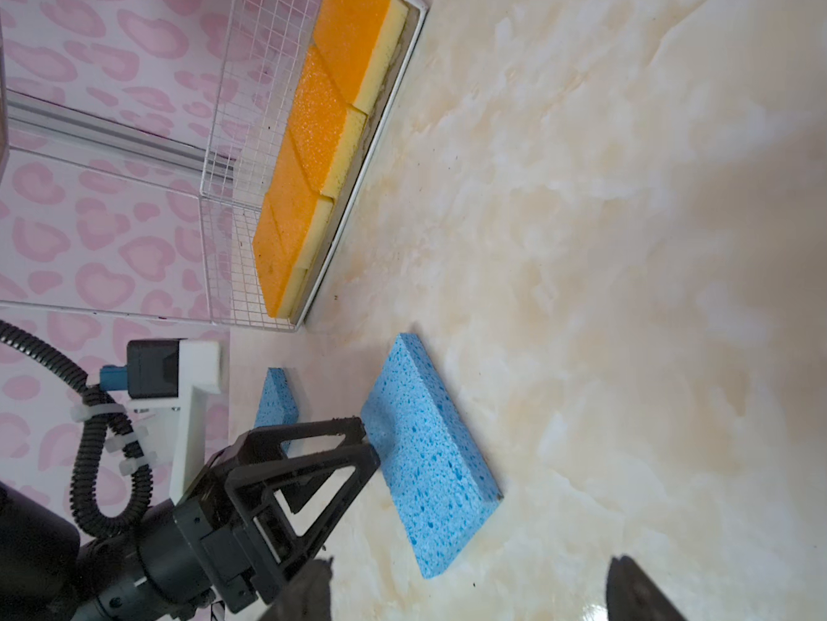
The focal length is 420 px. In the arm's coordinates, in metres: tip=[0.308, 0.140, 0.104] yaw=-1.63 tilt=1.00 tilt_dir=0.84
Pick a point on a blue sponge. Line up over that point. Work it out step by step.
Blue sponge: at (447, 495)
Where the gripper would land: (658, 503)
Error right in the image ~ -0.110 m
Error up in the image ~ -0.016 m
Image right, in the arm's axes = (cos(yaw), sin(yaw)) = (cos(-1.63), sin(-1.63)) = (-0.059, -0.998)
Image up, in the arm's axes = (-sin(yaw), cos(yaw)) = (0.998, -0.059)
Move = error right * image right + error up * image up = -0.110 * (-0.059, -0.998) + (-0.016) * (0.998, -0.059) = (-0.009, 0.111) m
Goal = tip + move = (0.308, 0.140) + (-0.009, 0.111) = (0.299, 0.251) m
Length of the move = sqrt((-0.009)**2 + 0.111**2) = 0.111 m
Lined up before the move (within 0.02 m)? 0.111 >= 0.02, so no
